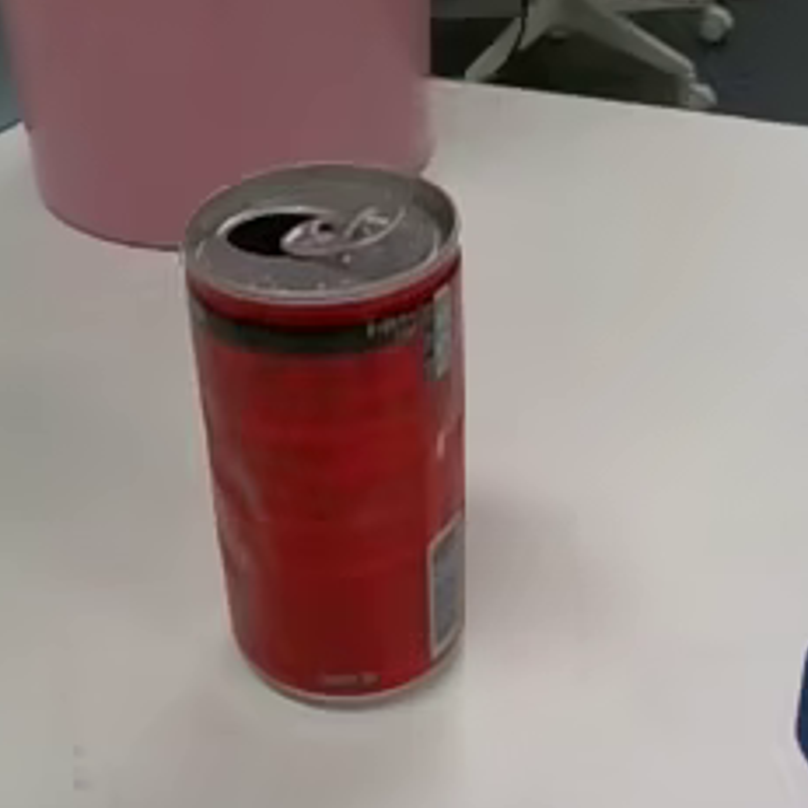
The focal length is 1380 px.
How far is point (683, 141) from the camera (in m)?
0.508
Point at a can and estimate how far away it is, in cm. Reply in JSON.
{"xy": [330, 431], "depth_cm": 25.0}
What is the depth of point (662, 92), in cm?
259.1
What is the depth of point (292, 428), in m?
0.251
